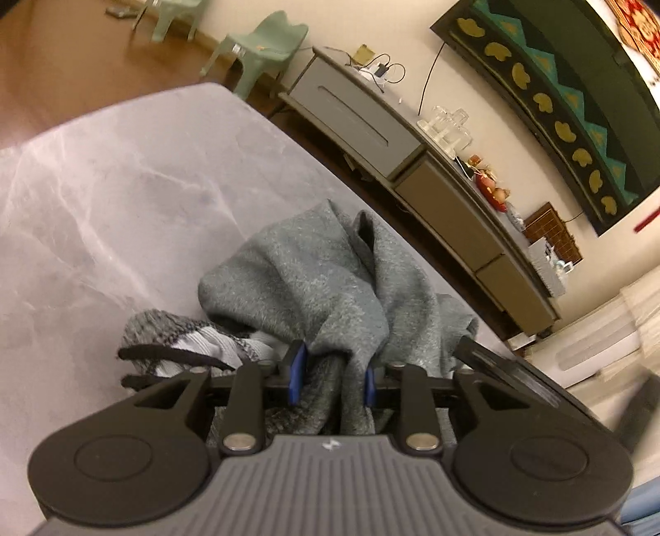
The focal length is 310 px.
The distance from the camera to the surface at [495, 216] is 128.9 centimeters.
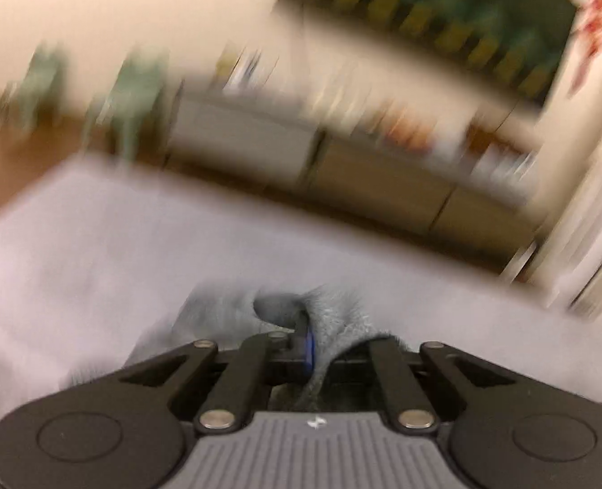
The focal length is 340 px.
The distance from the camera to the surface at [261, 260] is 39.2 centimeters.
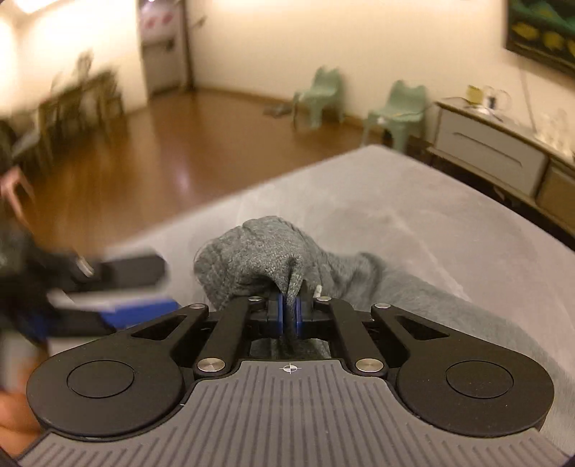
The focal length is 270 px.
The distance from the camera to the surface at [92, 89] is 265.8 centimeters.
